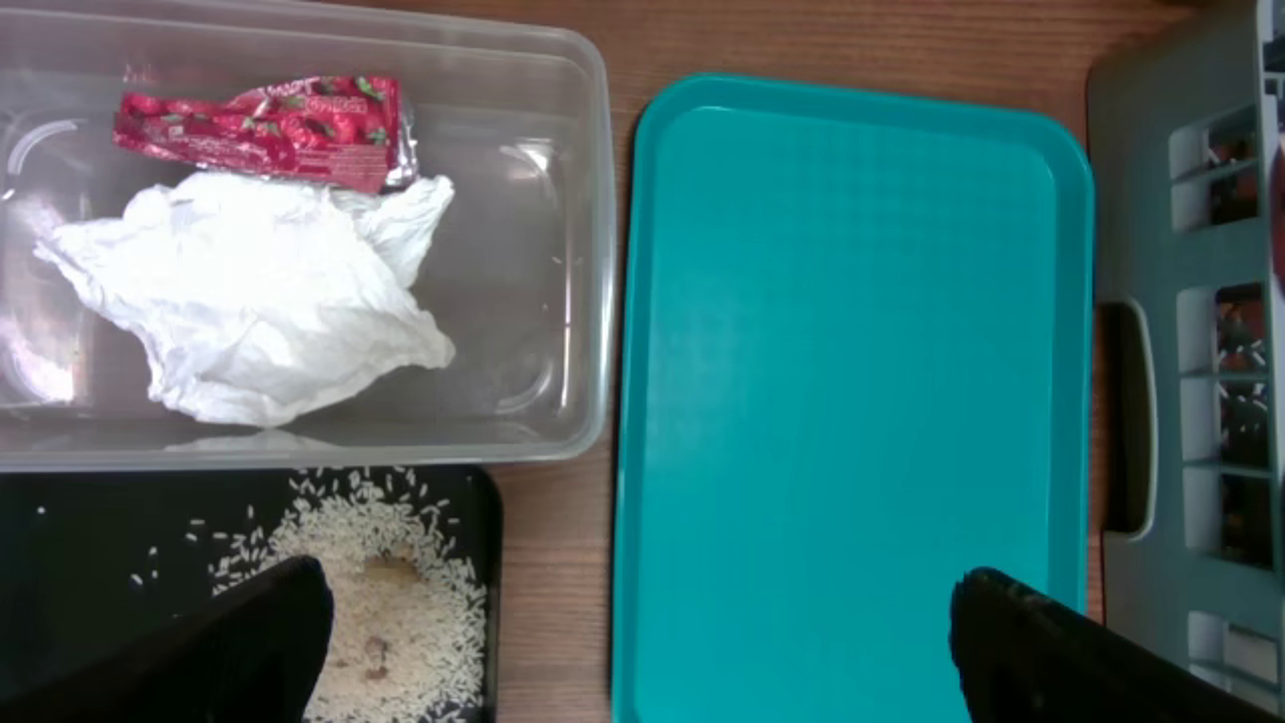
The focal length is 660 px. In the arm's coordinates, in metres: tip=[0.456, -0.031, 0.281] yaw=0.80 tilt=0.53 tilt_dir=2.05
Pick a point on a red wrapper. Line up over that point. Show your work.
Red wrapper: pixel (310, 129)
Spot straight below the gripper: (557, 455)
Error right in the picture ≈ -0.124 m
Error up in the picture ≈ 0.157 m
Picture right, in the arm's axes = (cos(yaw), sin(yaw)) = (cos(0.80), sin(0.80)) = (0.697, 0.717)
Picture up, in the arm's axes = (-sin(yaw), cos(yaw)) = (-0.717, 0.697)
Move = error right × picture right + error up × picture up = -0.124 × (0.697, 0.717) + 0.157 × (-0.717, 0.697) = (-0.199, 0.021) m
New position = tip + move = (0.456, -0.031) + (-0.199, 0.021) = (0.257, -0.010) m
Distance to move = √((-0.199)² + 0.021²) = 0.200 m
Lined up before the move (within 0.02 m)? 0.200 ≥ 0.02, so no
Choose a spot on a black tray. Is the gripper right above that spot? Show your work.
Black tray: pixel (77, 611)
Spot straight below the gripper: (557, 455)
Error right in the picture ≈ -0.241 m
Error up in the picture ≈ -0.086 m
Picture right, in the arm's axes = (cos(yaw), sin(yaw)) = (cos(0.80), sin(0.80)) = (0.697, 0.717)
Picture up, in the arm's axes = (-sin(yaw), cos(yaw)) = (-0.717, 0.697)
Move = error right × picture right + error up × picture up = -0.241 × (0.697, 0.717) + (-0.086) × (-0.717, 0.697) = (-0.106, -0.233) m
New position = tip + move = (0.456, -0.031) + (-0.106, -0.233) = (0.350, -0.264) m
Distance to move = √((-0.106)² + (-0.233)²) = 0.256 m
Lined up (within 0.02 m)? 0.256 ≥ 0.02, so no
